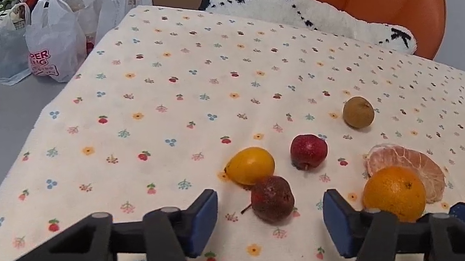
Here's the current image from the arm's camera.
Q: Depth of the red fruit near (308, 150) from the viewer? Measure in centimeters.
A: I'd estimate 20.7 centimeters.
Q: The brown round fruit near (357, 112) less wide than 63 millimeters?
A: Yes.
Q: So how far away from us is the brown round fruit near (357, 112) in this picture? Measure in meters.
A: Depth: 0.258 meters.
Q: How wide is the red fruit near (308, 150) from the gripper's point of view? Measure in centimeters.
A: 2.5 centimeters
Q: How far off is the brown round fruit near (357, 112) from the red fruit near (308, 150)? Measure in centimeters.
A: 7.5 centimeters
